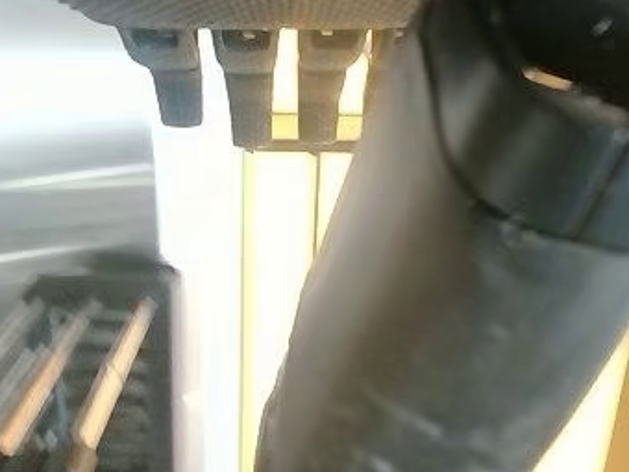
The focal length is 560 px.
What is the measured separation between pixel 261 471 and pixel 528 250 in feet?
0.180

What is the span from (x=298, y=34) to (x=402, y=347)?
2.77 inches

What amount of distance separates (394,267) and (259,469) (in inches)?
1.78

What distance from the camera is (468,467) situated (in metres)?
0.069

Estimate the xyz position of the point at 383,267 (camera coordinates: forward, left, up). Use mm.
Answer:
(60, -7, -3)

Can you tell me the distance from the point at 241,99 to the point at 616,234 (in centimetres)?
10.9

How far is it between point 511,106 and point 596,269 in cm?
1.8

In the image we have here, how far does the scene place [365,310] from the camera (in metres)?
0.063

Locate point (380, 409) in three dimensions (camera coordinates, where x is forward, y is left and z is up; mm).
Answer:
(67, -7, -20)

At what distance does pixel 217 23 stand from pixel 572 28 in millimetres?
52

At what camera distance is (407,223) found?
56 millimetres

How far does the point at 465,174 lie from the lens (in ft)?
0.166

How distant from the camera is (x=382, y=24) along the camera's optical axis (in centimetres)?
8.5

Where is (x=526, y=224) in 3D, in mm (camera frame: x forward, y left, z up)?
(50, -19, 1)

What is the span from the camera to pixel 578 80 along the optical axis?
5.7cm

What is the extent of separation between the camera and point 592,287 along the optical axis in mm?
55

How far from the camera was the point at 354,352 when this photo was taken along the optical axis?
0.066 meters

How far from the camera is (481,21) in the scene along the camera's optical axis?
50 millimetres
